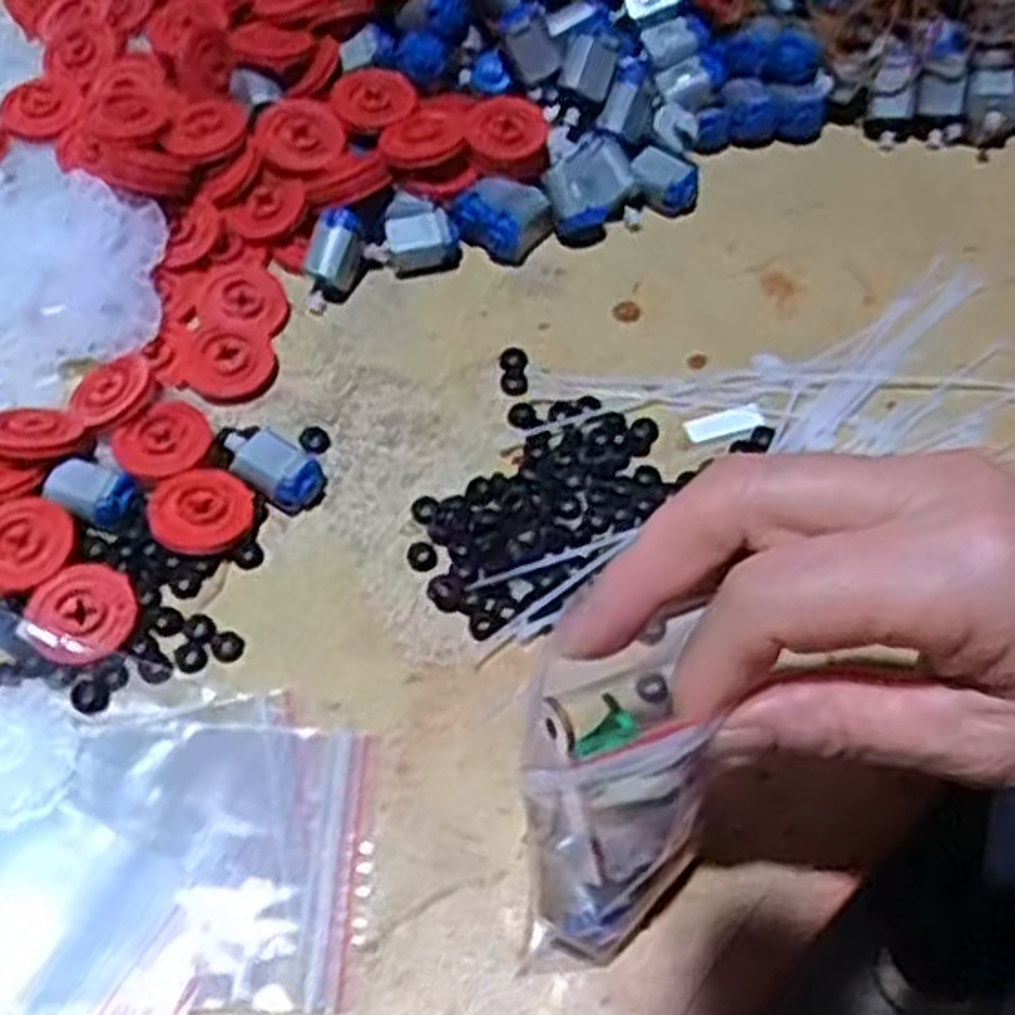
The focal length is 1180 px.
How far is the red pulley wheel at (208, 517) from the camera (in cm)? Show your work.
Opposite edges: (145, 512), (257, 512)
True size: about 3.7 cm
Size in the image = 257 - 145 = 112 px
Distance from the camera = focal length * true size / size in the image = 1180 * 3.7 / 112 = 39.0 cm
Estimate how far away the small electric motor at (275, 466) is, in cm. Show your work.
Opposite edges: (229, 434), (319, 500)
True size: about 3.8 cm
Size in the image = sqrt((319 - 229)^2 + (500 - 434)^2) = 112 px
Distance from the camera = focal length * true size / size in the image = 1180 * 3.8 / 112 = 40.0 cm
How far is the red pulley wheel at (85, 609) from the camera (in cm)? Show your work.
Opposite edges: (22, 615), (138, 615)
True size: about 3.6 cm
Size in the image = 138 - 22 = 116 px
Distance from the camera = focal length * true size / size in the image = 1180 * 3.6 / 116 = 36.6 cm
